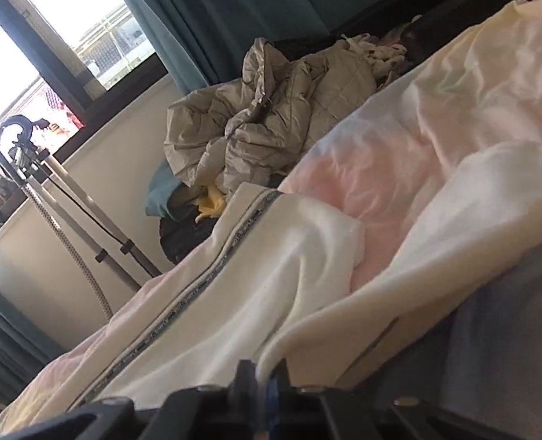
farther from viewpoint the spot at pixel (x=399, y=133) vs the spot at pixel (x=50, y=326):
the spot at pixel (x=50, y=326)
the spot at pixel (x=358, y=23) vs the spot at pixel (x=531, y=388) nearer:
the spot at pixel (x=531, y=388)
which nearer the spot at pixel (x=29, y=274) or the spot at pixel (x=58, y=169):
the spot at pixel (x=58, y=169)
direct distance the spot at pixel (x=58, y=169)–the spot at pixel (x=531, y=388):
131 centimeters
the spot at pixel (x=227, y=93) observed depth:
132 centimeters
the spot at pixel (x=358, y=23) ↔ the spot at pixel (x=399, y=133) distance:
123 centimeters
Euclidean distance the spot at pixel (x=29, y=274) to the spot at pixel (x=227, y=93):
113 centimeters
